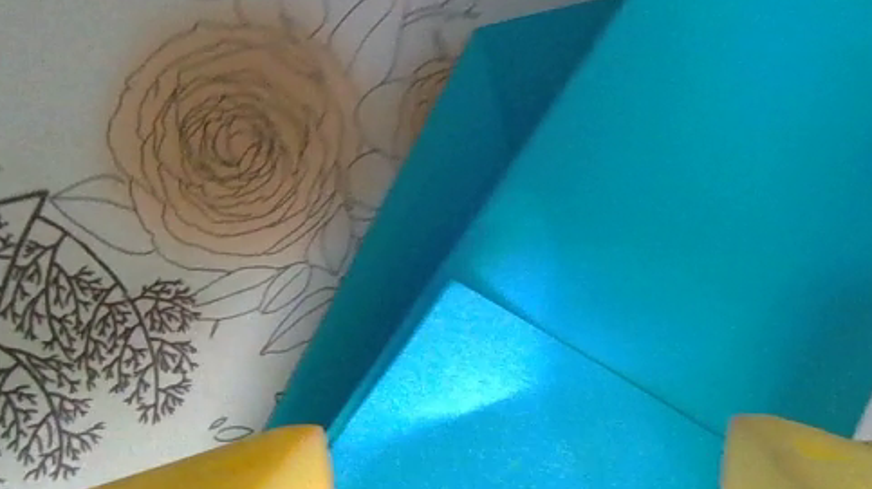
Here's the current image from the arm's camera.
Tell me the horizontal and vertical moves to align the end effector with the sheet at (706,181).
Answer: right 3.4 cm, then up 1.7 cm
